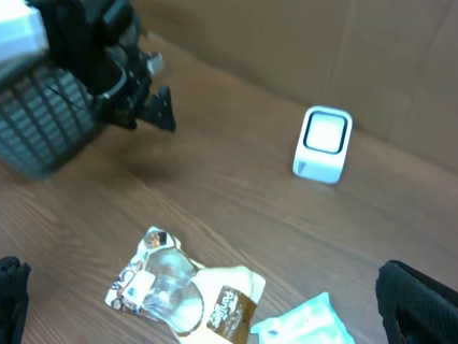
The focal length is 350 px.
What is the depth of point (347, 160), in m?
0.710
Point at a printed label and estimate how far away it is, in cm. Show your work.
Pixel: (233, 306)
Opposite edges: (213, 307), (250, 323)
Size in the image = √((250 - 213)² + (323 - 307)²) = 40 px
Actual size ≈ 6.0 cm
Depth = focal length × actual size / size in the image = 350 × 6.0 / 40 = 52.5 cm
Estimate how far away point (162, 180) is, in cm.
72.4
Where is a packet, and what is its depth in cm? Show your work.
Pixel: (186, 295)
Opposite edges: (127, 267), (249, 321)
Size in the image = √((249 - 127)² + (321 - 267)²) = 133 px
Actual size ≈ 21.4 cm
Depth = focal length × actual size / size in the image = 350 × 21.4 / 133 = 56.3 cm
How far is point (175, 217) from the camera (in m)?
0.664
